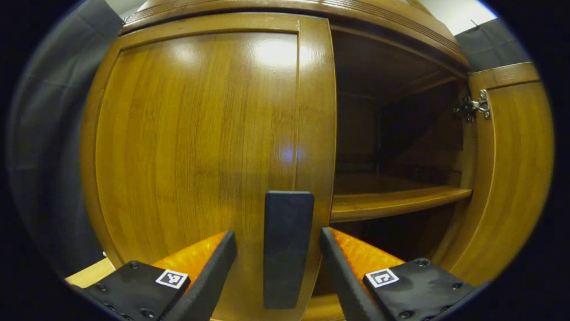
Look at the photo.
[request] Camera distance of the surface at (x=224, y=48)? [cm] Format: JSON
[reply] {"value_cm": 13.6}
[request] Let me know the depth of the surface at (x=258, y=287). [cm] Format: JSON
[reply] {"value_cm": 15.5}
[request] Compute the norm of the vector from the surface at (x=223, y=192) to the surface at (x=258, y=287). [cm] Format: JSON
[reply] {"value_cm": 13.1}
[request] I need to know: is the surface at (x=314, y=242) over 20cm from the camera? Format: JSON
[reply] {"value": false}
